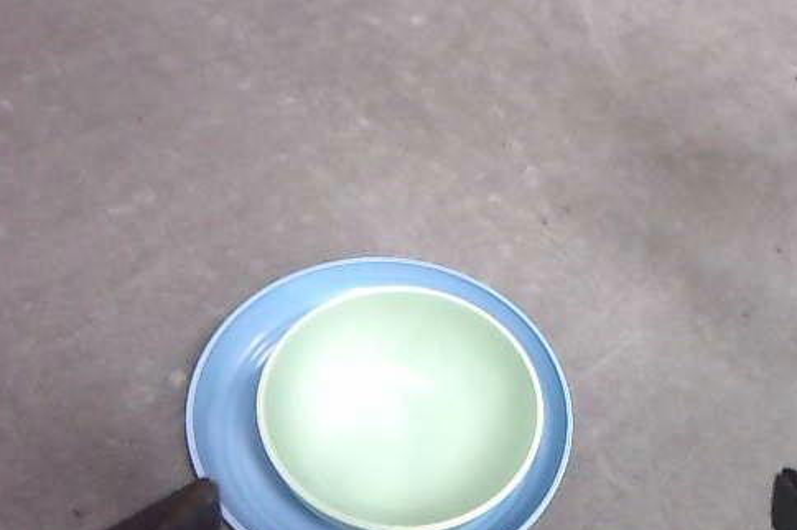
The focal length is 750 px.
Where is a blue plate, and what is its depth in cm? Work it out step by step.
Position in the image: (265, 512)
Endpoints: (186, 423), (570, 423)
Span in pixels = 570 - 186 = 384 px
Real span ≈ 19.9 cm
Depth = focal length × real span / span in pixels = 750 × 19.9 / 384 = 38.9 cm
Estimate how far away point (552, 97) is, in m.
0.644
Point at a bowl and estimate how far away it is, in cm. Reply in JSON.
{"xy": [400, 397], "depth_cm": 41.8}
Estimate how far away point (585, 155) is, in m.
0.601
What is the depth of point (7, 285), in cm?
43.0
